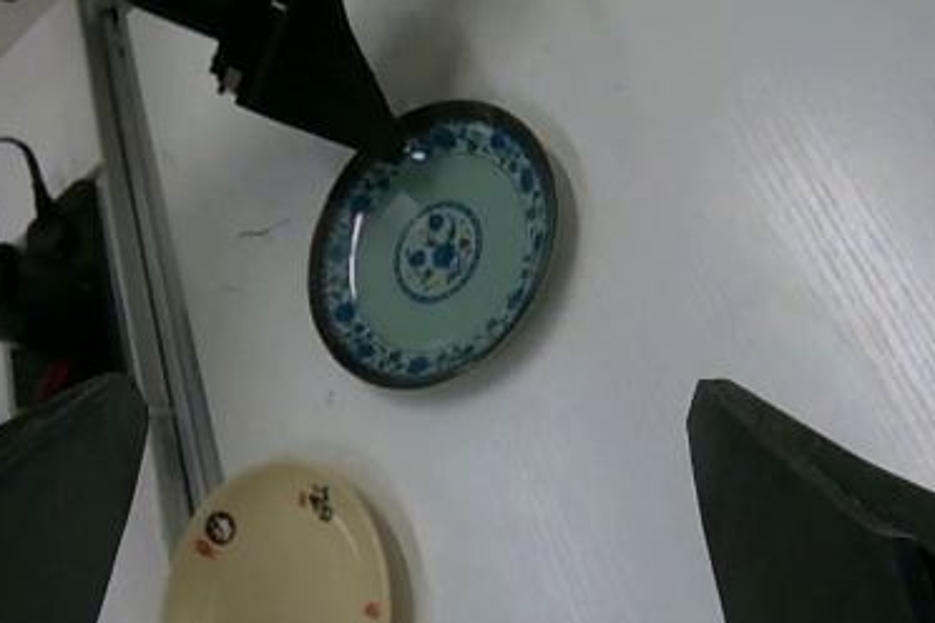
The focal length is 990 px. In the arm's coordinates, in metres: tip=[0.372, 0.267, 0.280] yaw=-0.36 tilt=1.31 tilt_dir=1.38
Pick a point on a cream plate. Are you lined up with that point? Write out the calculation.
Cream plate: at (275, 606)
Going straight down, the gripper lands at: (838, 559)
Error right in the picture ≈ -0.273 m
Error up in the picture ≈ -0.008 m
Picture right, in the arm's axes = (cos(yaw), sin(yaw)) = (cos(-0.36), sin(-0.36)) = (0.936, -0.352)
Picture up, in the arm's axes = (-sin(yaw), cos(yaw)) = (0.352, 0.936)
Move = error right × picture right + error up × picture up = -0.273 × (0.936, -0.352) + (-0.008) × (0.352, 0.936) = (-0.258, 0.089) m
New position = tip + move = (0.372, 0.267) + (-0.258, 0.089) = (0.114, 0.356) m
Length of the move = √((-0.258)² + 0.089²) = 0.273 m
Lined up (within 0.02 m)? 0.273 ≥ 0.02, so no
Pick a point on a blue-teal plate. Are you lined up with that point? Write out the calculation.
Blue-teal plate: at (433, 242)
Going straight down, the gripper lands at: (838, 559)
Error right in the picture ≈ -0.176 m
Error up in the picture ≈ 0.166 m
Picture right, in the arm's axes = (cos(yaw), sin(yaw)) = (cos(-0.36), sin(-0.36)) = (0.936, -0.352)
Picture up, in the arm's axes = (-sin(yaw), cos(yaw)) = (0.352, 0.936)
Move = error right × picture right + error up × picture up = -0.176 × (0.936, -0.352) + 0.166 × (0.352, 0.936) = (-0.106, 0.217) m
New position = tip + move = (0.372, 0.267) + (-0.106, 0.217) = (0.266, 0.484) m
Length of the move = √((-0.106)² + 0.217²) = 0.242 m
Lined up (within 0.02 m)? 0.242 ≥ 0.02, so no
